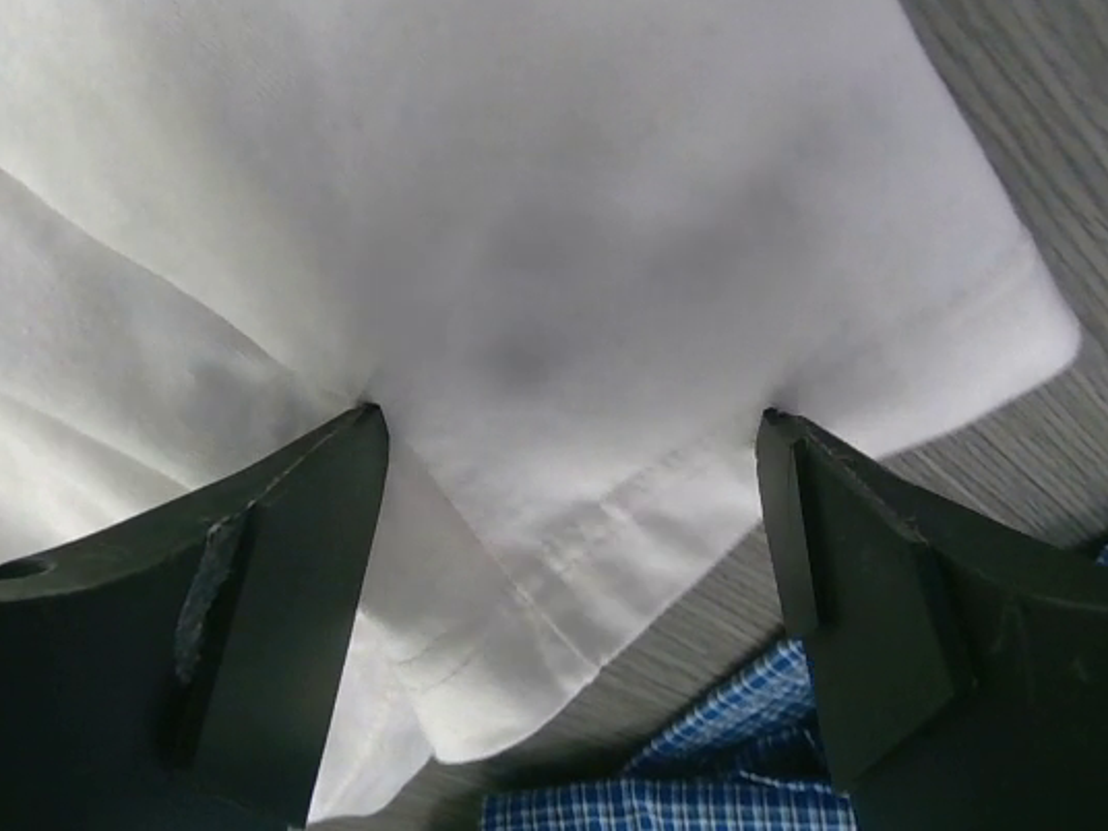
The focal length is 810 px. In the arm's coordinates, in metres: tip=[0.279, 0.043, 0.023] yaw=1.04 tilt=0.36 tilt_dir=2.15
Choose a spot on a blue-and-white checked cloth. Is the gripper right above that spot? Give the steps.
Blue-and-white checked cloth: at (718, 770)
Spot straight below the gripper: (567, 415)
Error right in the image ≈ 0.043 m
Error up in the image ≈ -0.132 m
Image right, in the arm's axes = (cos(yaw), sin(yaw)) = (cos(1.04), sin(1.04)) = (0.506, 0.862)
Image up, in the arm's axes = (-sin(yaw), cos(yaw)) = (-0.862, 0.506)
Move = error right * image right + error up * image up = 0.043 * (0.506, 0.862) + (-0.132) * (-0.862, 0.506) = (0.136, -0.030) m
Goal = tip + move = (0.279, 0.043) + (0.136, -0.030) = (0.415, 0.013) m
Distance to move = sqrt(0.136^2 + (-0.030)^2) = 0.139 m
Lined up (within 0.02 m)? 0.139 >= 0.02, so no
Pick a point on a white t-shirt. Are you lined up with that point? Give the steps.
White t-shirt: at (563, 149)
Spot straight below the gripper: (567, 415)
Error right in the image ≈ 0.000 m
Error up in the image ≈ 0.051 m
Image right, in the arm's axes = (cos(yaw), sin(yaw)) = (cos(1.04), sin(1.04)) = (0.506, 0.862)
Image up, in the arm's axes = (-sin(yaw), cos(yaw)) = (-0.862, 0.506)
Move = error right * image right + error up * image up = 0.000 * (0.506, 0.862) + 0.051 * (-0.862, 0.506) = (-0.044, 0.026) m
Goal = tip + move = (0.279, 0.043) + (-0.044, 0.026) = (0.235, 0.069) m
Distance to move = sqrt((-0.044)^2 + 0.026^2) = 0.051 m
Lined up (within 0.02 m)? 0.051 >= 0.02, so no
